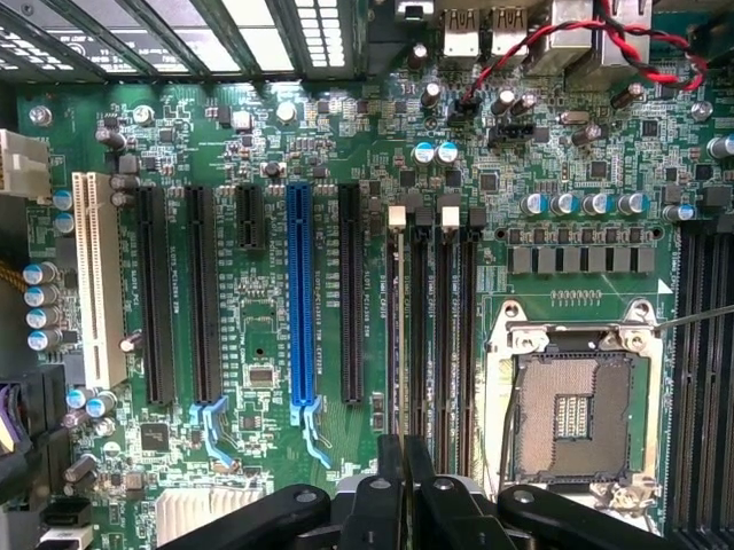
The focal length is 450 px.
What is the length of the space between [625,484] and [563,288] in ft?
0.306

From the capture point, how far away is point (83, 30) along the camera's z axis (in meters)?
0.142

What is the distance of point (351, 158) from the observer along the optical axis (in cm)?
18.8

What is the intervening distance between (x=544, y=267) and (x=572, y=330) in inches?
1.28

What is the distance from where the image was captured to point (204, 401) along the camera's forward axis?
7.36 inches

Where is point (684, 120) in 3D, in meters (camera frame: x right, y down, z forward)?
(0.133, -0.067, 0.187)

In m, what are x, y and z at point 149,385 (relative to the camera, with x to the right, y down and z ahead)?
(-0.091, 0.044, 0.188)

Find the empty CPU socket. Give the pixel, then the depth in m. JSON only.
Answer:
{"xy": [574, 418], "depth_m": 0.198}

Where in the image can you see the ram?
(398, 332)

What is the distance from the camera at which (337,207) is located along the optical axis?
19.0cm

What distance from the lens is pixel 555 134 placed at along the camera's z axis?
0.188 meters

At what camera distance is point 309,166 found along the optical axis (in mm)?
189

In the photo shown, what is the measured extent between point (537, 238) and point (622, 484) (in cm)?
11.7

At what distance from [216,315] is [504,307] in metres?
0.123

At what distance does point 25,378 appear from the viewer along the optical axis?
0.174 metres

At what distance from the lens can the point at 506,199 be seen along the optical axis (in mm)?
190
